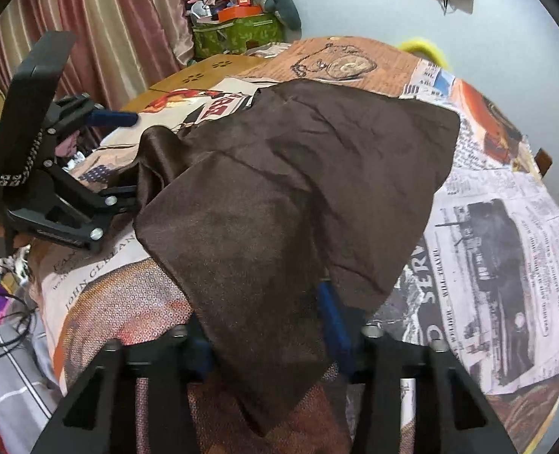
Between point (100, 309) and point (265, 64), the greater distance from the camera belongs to point (265, 64).
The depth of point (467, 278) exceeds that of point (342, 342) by 6.5 centimetres.
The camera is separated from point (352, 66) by 47.0 centimetres.
